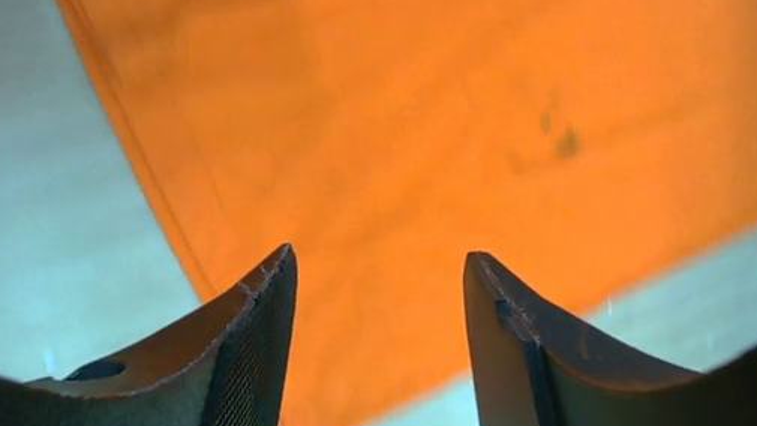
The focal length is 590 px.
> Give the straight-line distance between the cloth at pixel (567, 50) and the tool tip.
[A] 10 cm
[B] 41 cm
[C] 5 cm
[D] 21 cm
[D]
